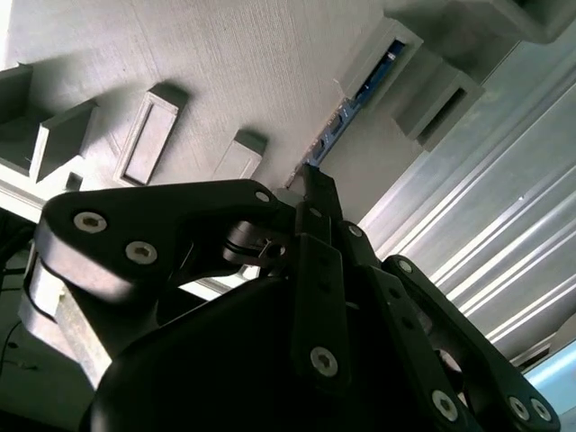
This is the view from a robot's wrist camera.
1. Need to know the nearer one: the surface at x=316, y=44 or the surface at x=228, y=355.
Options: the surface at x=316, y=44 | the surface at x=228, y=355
the surface at x=228, y=355
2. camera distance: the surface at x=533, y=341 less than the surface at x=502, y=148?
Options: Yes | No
No
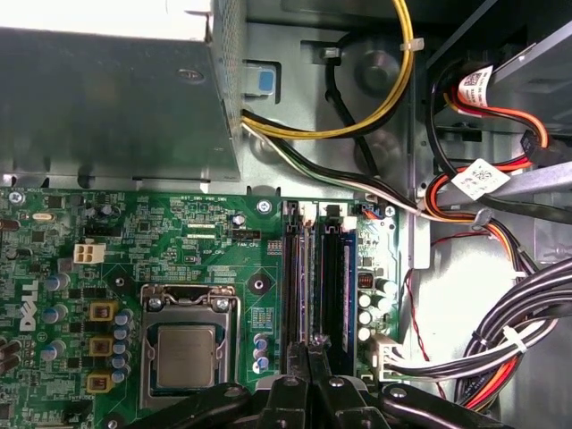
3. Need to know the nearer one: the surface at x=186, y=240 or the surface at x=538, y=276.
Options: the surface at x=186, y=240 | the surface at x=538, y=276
the surface at x=538, y=276
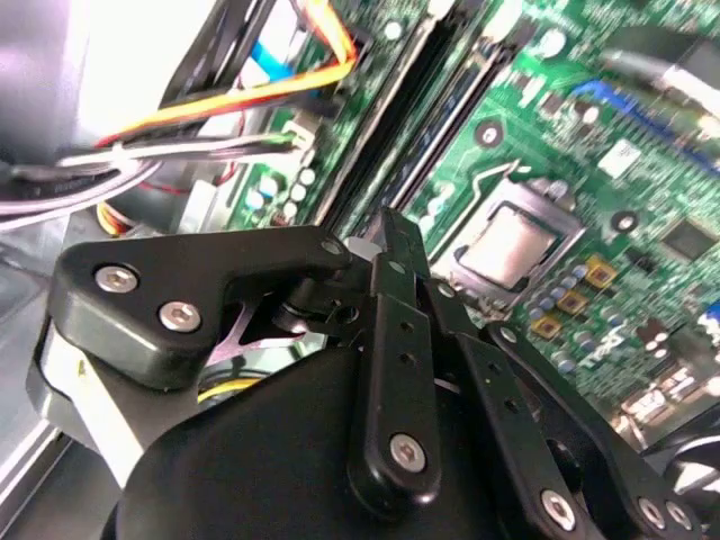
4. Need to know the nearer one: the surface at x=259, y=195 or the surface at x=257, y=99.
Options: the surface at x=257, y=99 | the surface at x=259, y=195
the surface at x=257, y=99
